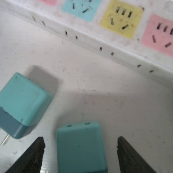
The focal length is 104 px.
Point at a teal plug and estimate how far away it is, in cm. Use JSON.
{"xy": [81, 151], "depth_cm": 8.7}
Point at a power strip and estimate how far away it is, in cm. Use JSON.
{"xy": [140, 12], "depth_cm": 10.2}
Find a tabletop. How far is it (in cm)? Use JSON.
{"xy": [101, 90], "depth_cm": 12.0}
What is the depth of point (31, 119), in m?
0.09
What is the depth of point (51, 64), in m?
0.13
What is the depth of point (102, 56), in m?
0.12
